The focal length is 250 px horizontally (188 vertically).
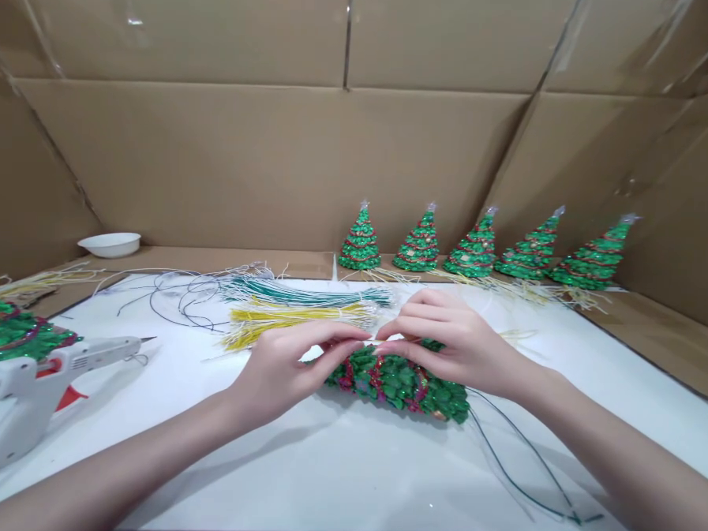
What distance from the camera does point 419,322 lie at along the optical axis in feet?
0.642

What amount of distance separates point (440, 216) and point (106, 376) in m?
0.721

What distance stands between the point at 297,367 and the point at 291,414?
11.4cm

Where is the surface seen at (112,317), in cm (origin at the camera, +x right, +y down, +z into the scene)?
(-38.1, 10.9, 35.4)

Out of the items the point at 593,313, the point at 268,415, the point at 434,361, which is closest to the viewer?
the point at 268,415

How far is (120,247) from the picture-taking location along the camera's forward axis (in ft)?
1.776

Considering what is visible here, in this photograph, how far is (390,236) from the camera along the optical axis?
2.163 ft

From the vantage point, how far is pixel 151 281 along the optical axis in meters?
0.444

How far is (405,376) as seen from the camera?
22.7 centimetres

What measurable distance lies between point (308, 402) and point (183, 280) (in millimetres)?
388

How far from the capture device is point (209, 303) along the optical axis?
39.8 cm

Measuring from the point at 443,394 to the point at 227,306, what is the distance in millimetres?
342

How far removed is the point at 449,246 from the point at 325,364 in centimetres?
59.1

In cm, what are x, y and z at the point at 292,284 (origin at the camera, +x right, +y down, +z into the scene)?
(-12.4, 4.9, 48.2)

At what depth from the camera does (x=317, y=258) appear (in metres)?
0.618

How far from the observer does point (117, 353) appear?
0.790 feet

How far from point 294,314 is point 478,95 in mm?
616

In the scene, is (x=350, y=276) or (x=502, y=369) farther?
(x=350, y=276)

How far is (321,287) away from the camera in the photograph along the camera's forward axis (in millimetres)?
487

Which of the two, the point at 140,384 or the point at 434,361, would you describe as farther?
the point at 140,384

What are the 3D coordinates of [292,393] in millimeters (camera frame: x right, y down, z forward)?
(-45, 122, 172)

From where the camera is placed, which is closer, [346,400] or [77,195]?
[346,400]

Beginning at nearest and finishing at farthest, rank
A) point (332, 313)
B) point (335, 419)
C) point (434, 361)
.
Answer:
point (434, 361) → point (335, 419) → point (332, 313)
